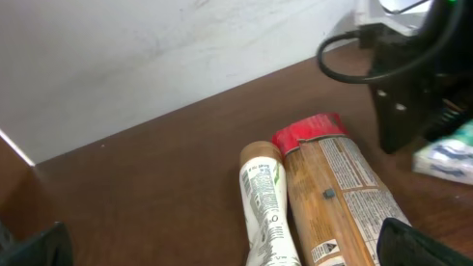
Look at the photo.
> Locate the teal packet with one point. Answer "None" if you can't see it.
(467,147)
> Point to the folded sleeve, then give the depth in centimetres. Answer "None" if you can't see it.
None
